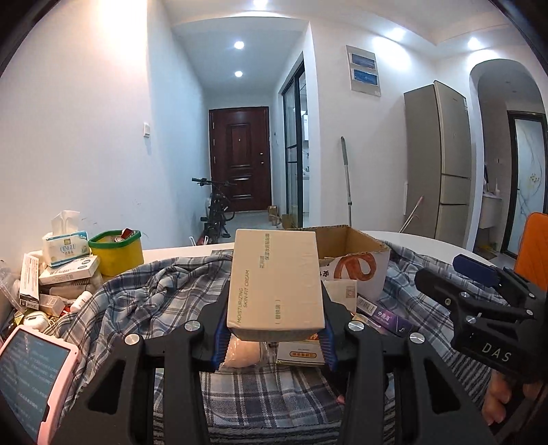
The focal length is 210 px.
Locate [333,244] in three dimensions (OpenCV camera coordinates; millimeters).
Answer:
(117, 26, 403)

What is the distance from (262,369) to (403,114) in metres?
2.246

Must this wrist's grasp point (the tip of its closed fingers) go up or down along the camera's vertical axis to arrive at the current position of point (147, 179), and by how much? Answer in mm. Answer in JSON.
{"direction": "up", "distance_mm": 375}

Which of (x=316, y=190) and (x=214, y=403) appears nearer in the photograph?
(x=214, y=403)

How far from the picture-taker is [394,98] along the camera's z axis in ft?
4.807

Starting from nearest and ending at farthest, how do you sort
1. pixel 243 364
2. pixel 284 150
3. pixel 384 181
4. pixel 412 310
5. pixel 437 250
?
pixel 243 364, pixel 412 310, pixel 437 250, pixel 384 181, pixel 284 150

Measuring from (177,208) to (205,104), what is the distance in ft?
8.279

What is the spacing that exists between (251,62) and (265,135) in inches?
69.89

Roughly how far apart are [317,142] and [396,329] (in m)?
1.632

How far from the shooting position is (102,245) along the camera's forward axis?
1.168 feet

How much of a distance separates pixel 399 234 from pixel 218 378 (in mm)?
677

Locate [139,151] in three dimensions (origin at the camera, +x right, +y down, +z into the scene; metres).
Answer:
(-0.826, -0.489, 1.040)

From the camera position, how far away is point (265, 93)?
3486mm

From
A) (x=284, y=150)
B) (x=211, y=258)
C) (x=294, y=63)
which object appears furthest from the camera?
(x=284, y=150)

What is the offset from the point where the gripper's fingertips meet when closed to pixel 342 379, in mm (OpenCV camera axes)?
(67, 110, 29)

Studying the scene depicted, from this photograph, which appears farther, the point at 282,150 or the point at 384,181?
the point at 282,150

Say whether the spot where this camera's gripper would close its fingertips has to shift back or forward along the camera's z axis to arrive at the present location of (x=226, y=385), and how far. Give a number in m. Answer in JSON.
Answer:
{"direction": "forward", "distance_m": 0.046}

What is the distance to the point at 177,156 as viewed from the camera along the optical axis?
1.831m

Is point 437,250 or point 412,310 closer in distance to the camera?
point 412,310

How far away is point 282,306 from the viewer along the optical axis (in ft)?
0.279

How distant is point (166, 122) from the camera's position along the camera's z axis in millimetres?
1466

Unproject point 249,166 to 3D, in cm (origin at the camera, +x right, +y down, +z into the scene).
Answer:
(-47.4, -127.8, 404.7)

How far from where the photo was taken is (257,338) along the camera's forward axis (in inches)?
3.63

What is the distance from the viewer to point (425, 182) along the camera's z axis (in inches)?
57.83

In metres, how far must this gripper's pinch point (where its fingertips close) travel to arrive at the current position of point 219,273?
0.313

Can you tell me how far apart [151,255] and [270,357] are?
459 mm

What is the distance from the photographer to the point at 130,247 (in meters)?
0.393
